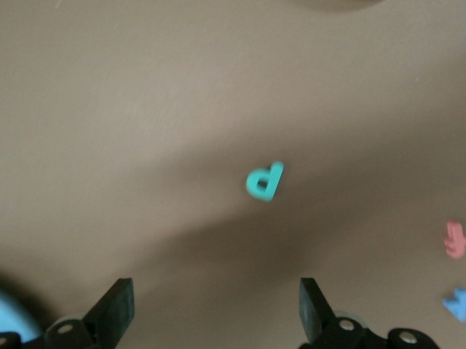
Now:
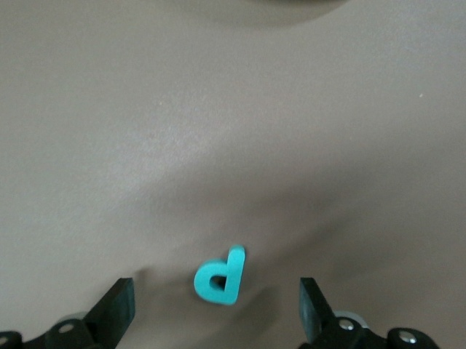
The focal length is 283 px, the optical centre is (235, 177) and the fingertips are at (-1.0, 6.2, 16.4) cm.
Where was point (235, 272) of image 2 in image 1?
[275, 178]
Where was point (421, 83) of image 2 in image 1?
[419, 71]
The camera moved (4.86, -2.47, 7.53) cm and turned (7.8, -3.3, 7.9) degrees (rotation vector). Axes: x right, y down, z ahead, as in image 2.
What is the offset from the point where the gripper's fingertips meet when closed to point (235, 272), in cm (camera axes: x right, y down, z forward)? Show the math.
Match in image 1: (275, 178)
Lens distortion: small
Without the rotation = (275, 178) rotated by (-7.8, 3.3, -7.9) degrees = (295, 210)
Parallax in y = 210 − 272 = -62 px
Pixels from centre = 210 − 177 = 33 px
Depth = (focal length × move down − pixels from centre × move ahead) / parallax = (283 × (-2.47) − 33 × 7.53) / (-62) = (-699.01 − 248.49) / (-62) = -947.5 / (-62) = 15.3 cm
Right of the camera = (x − centre x) × depth / focal length = (235 − 235) × 15.3 / 283 = 0.0 cm
Down from the camera = (y − centre y) × depth / focal length = (272 − 177) × 15.3 / 283 = 5.1 cm
Offset = (right, down, depth) − fingertips = (0.0, 5.1, 15.3) − (-1.0, 6.2, 16.4) = (1.0, -1.1, -1.1) cm
Would the fingertips close on that exact spot? maybe
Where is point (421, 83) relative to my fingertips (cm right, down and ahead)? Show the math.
Match in image 1: (419, 71)
Lens distortion: small
Without the rotation = (419, 71) rotated by (-7.8, 3.3, -7.9) degrees = (420, 85)
Parallax in y = 85 − 83 = 2 px, too small to triangulate
Depth ≈ 16.7 cm
Right of the camera ≈ 11.1 cm
Down from the camera ≈ -5.7 cm
Offset = (right, down, depth) − fingertips = (11.1, -5.7, 16.7) − (-1.0, 6.2, 16.4) = (12.1, -11.9, 0.3) cm
Would the fingertips close on that exact spot? no
